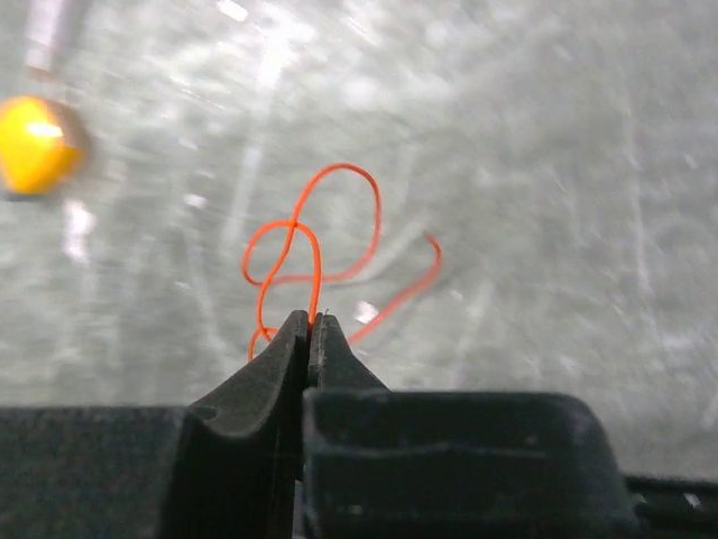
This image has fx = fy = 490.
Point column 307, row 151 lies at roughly two hundred thirty-one millimetres from the camera.
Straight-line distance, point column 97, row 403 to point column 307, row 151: two hundred three millimetres.
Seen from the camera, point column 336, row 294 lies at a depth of two hundred thirty-eight millimetres.
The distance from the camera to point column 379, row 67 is two hundred seventeen millimetres.
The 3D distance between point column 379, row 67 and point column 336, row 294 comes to one hundred six millimetres.
